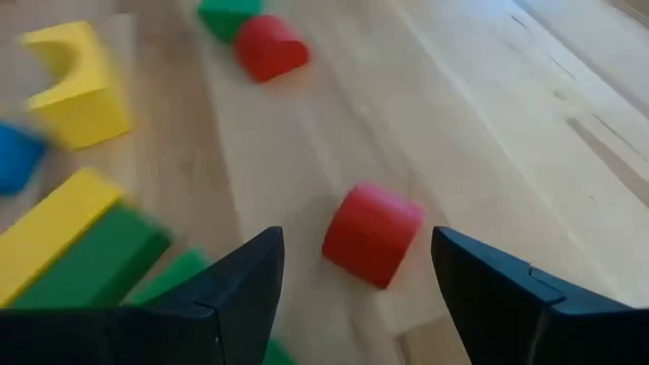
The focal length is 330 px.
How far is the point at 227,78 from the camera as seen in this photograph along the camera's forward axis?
19.4 centimetres

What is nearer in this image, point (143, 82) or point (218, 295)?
point (218, 295)

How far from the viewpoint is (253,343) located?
7.7 centimetres

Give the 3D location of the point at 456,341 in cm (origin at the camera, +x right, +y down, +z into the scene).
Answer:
(4.6, 5.8, 12.0)

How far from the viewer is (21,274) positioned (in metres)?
0.118

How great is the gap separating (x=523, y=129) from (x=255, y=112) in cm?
14.5

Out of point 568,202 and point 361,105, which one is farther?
point 361,105

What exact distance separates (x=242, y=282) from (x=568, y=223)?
0.478 feet

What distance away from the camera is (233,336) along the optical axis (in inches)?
2.61

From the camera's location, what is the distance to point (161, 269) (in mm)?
134

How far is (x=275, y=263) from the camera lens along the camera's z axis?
9.4 cm

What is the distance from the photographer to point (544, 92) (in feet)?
0.621

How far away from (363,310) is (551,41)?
0.215 m

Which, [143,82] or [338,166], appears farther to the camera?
[143,82]

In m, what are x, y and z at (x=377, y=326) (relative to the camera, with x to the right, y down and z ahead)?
(0.018, 0.054, 0.122)

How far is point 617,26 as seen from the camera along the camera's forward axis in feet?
0.735

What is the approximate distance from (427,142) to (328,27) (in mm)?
111

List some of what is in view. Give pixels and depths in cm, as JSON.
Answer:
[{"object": "rounded red block", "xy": [372, 233], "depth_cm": 12.2}]
